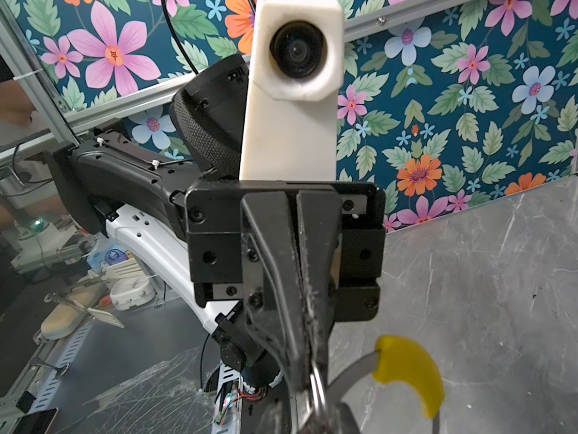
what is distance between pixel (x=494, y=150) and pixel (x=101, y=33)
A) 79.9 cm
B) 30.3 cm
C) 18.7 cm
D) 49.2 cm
A)
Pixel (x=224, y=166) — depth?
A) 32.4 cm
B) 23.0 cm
B)
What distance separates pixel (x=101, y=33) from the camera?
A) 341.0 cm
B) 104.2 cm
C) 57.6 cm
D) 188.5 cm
C)
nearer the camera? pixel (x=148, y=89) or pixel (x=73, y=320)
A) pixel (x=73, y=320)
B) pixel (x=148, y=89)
B)
